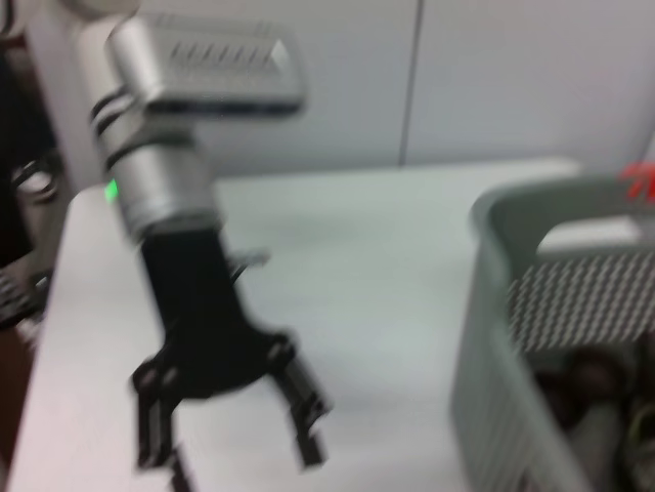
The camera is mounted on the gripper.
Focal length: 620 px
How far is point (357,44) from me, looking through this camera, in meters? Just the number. 0.653
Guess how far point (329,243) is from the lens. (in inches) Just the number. 24.6
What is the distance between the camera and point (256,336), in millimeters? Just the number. 318
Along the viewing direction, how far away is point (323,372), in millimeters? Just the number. 502
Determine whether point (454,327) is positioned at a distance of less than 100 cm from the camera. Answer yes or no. Yes.
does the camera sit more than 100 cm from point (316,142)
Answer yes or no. No.
